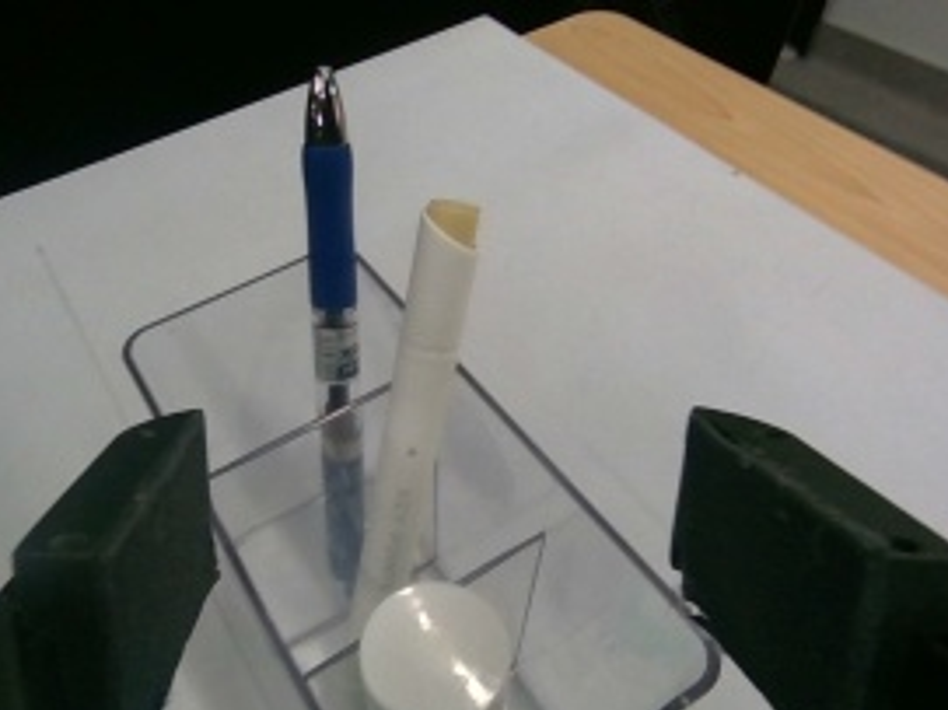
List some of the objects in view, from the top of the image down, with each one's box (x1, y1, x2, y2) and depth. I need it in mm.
- blue pen: [301, 66, 364, 591], 168 mm
- white marker: [350, 199, 479, 633], 148 mm

